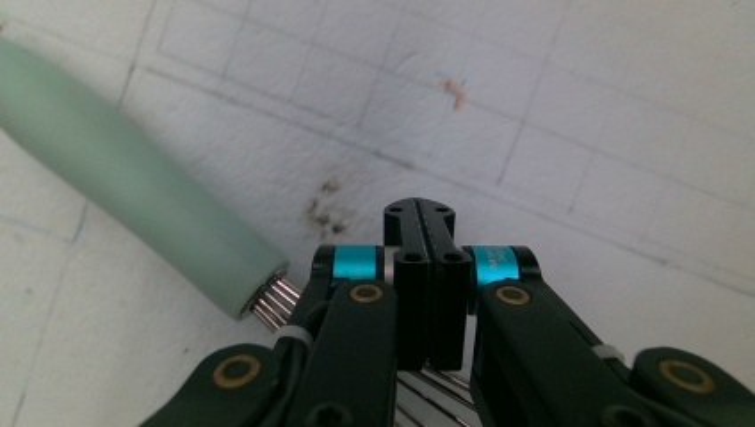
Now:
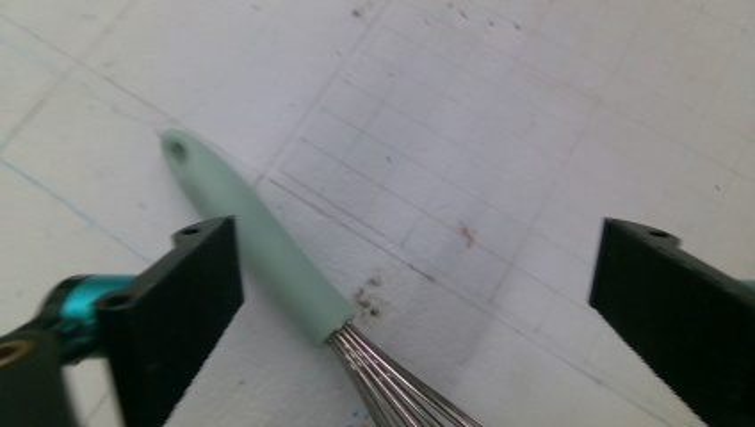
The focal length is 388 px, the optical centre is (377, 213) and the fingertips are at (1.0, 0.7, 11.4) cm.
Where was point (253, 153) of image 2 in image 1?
[112, 33]
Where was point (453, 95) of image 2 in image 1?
out of view
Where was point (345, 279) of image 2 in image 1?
[288, 191]
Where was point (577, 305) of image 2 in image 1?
[627, 162]
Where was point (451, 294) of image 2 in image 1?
[441, 182]
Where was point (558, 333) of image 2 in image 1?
[601, 207]
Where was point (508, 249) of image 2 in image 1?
[516, 101]
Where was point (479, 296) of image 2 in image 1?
[483, 177]
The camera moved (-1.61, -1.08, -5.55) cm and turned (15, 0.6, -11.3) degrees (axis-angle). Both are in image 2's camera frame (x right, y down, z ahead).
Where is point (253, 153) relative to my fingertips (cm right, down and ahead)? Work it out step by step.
In image 1: (112, 33)
Lens distortion: small
With the camera's turn undone = (112, 33) rotated by (-15, -0.6, 11.3) degrees = (159, 101)
Shift in x = 159 - 253 = -94 px
Pixels from centre = 159 - 377 = -218 px
Depth = (focal length × move right - pixels from centre × move ahead) / shift = (388 × (-1.61) - (-218) × (-5.55)) / (-94) = (-624.68 - 1209.9) / (-94) = -1834.58 / (-94) = 19.5 cm
Right of the camera = (x - centre x) × depth / focal length = (253 - 377) × 19.5 / 388 = -6.2 cm
Down from the camera = (y - centre y) × depth / focal length = (153 - 213) × 19.5 / 388 = -3.0 cm
From the fingertips = (right, down, depth) - fingertips = (-6.2, -3.0, 19.5) - (1.0, 0.7, 11.4) = (-7.2, -3.7, 8.1) cm
Would the fingertips close on that exact spot? no
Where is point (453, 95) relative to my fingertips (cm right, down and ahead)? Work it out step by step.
In image 1: out of view, so can't triangulate
Depth by eye ≈ 19.7 cm
Right of the camera = (x - centre x) × depth / focal length = (453 - 377) × 19.7 / 388 = 3.9 cm
Down from the camera = (y - centre y) × depth / focal length = (95 - 213) × 19.7 / 388 = -6.0 cm
From the fingertips = (right, down, depth) - fingertips = (3.9, -6.0, 19.7) - (1.0, 0.7, 11.4) = (2.9, -6.7, 8.3) cm
Would the fingertips close on that exact spot? no
